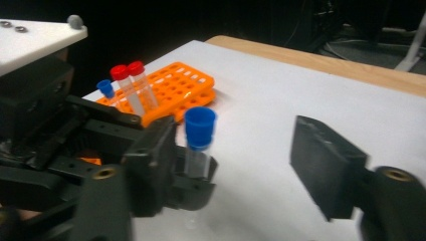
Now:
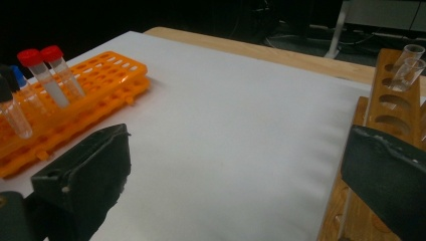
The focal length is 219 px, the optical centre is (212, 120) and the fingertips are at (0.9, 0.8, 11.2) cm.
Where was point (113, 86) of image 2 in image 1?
[183, 98]
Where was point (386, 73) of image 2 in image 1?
out of view
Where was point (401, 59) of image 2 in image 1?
out of view
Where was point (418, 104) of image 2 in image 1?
out of view
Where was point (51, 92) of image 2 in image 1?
[130, 101]
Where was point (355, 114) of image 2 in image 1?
out of view
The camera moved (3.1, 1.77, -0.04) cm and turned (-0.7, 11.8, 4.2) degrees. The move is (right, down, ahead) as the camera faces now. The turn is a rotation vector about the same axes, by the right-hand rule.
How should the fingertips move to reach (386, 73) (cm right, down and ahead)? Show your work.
Same point in image 1: out of view, so can't triangulate
Estimated depth ≈ 21.5 cm
Right of the camera ≈ 17.3 cm
Down from the camera ≈ -4.7 cm
Offset = (right, down, depth) − fingertips = (17.3, -4.7, 21.5) − (0.9, 0.8, 11.2) = (16.4, -5.5, 10.3) cm
Between the fingers? no
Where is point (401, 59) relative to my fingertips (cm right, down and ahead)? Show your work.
Same point in image 1: out of view, so can't triangulate
Estimated depth ≈ 20.5 cm
Right of the camera ≈ 17.9 cm
Down from the camera ≈ -5.8 cm
Offset = (right, down, depth) − fingertips = (17.9, -5.8, 20.5) − (0.9, 0.8, 11.2) = (17.0, -6.6, 9.3) cm
Between the fingers? no
